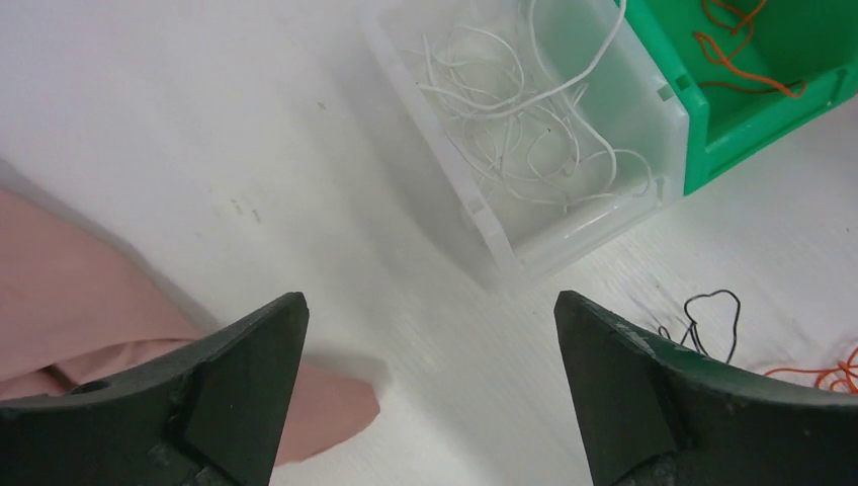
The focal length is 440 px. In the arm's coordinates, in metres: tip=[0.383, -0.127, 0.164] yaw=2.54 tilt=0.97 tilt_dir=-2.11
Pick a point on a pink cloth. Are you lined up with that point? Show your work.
Pink cloth: at (90, 321)
Spot straight below the gripper: (451, 290)
Offset right in the picture ≈ -0.219 m
Offset up in the picture ≈ -0.017 m
Picture right, in the arm's axes = (cos(yaw), sin(yaw)) = (cos(2.54), sin(2.54)) = (-0.824, 0.566)
Picture up, in the arm's axes = (-sin(yaw), cos(yaw)) = (-0.566, -0.824)
Move = offset right × picture right + offset up × picture up = -0.219 × (-0.824, 0.566) + (-0.017) × (-0.566, -0.824) = (0.190, -0.110) m
Target = tip + move = (0.383, -0.127) + (0.190, -0.110) = (0.573, -0.237) m
Distance to move = √(0.190² + (-0.110)²) = 0.220 m
Lined up (within 0.02 m)? 0.220 ≥ 0.02, so no
